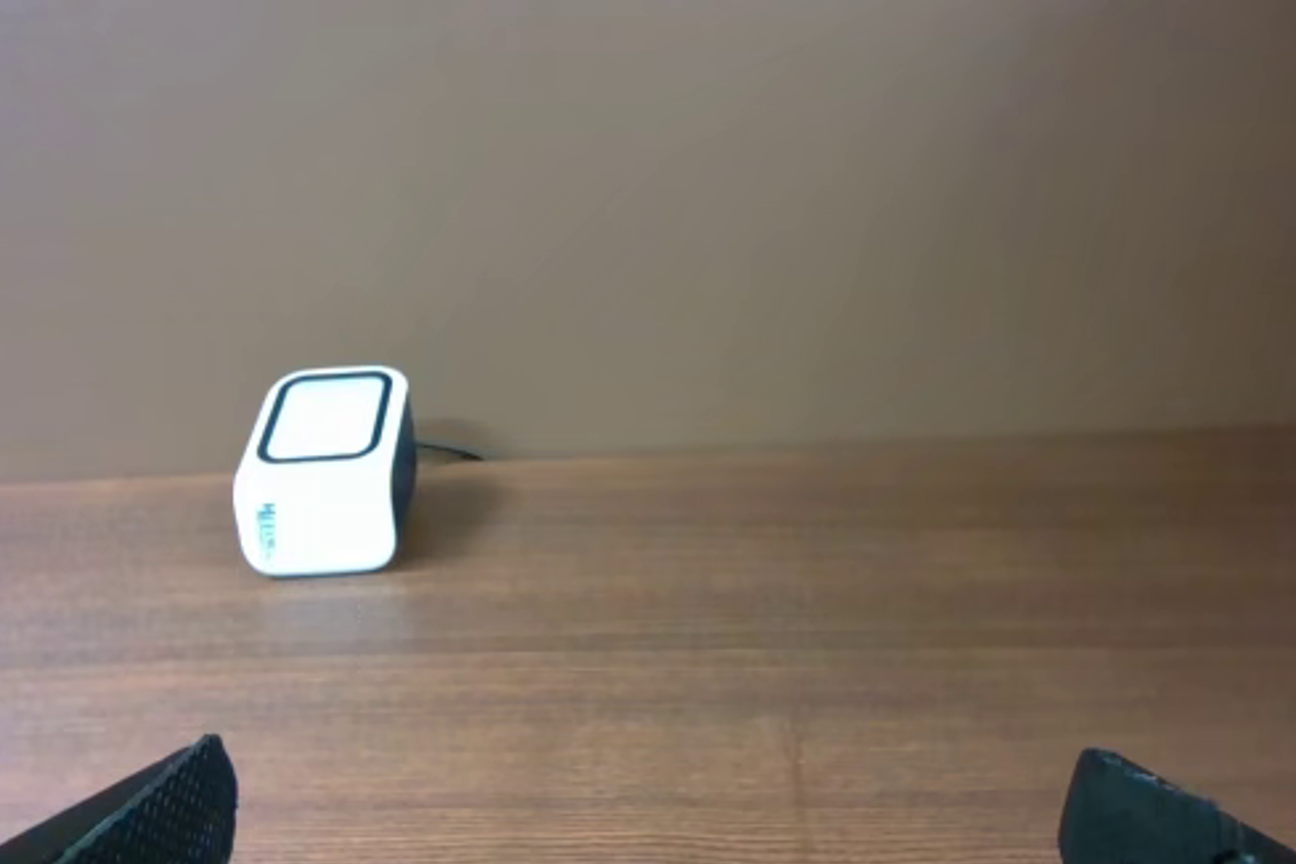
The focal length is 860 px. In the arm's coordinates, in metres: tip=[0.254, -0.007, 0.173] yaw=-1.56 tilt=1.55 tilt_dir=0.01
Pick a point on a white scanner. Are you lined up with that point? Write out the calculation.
White scanner: pixel (327, 473)
Going straight down, the gripper lands: below the image
Error right in the image ~ -0.187 m
Error up in the image ~ 0.362 m
Image right, in the arm's axes = (cos(yaw), sin(yaw)) = (cos(-1.56), sin(-1.56)) = (0.011, -1.000)
Image up, in the arm's axes = (-sin(yaw), cos(yaw)) = (1.000, 0.011)
Move = error right * image right + error up * image up = -0.187 * (0.011, -1.000) + 0.362 * (1.000, 0.011) = (0.360, 0.191) m
Target = tip + move = (0.254, -0.007) + (0.360, 0.191) = (0.614, 0.184) m
Distance to move = sqrt(0.360**2 + 0.191**2) = 0.408 m
Lined up (within 0.02 m)? 0.408 >= 0.02, so no
